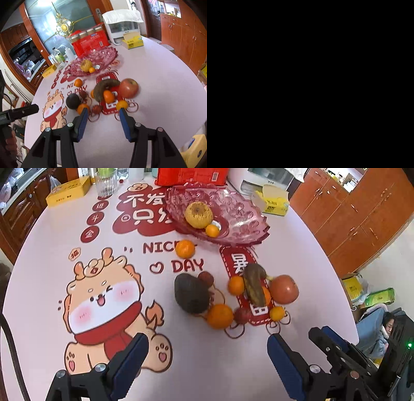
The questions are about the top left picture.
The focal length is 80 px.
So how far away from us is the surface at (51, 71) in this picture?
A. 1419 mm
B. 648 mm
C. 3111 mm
B
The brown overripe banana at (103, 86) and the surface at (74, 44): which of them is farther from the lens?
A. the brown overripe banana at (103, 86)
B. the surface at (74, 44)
B
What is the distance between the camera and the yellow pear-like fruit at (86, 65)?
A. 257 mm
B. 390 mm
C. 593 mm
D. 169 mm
B
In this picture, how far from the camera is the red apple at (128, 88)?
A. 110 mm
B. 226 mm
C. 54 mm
B
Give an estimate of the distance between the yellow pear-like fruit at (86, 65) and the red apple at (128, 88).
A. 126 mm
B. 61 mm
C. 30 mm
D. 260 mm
D
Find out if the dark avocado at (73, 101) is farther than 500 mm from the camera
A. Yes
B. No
B
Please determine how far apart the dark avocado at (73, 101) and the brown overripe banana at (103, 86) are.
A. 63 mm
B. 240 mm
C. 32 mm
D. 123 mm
D
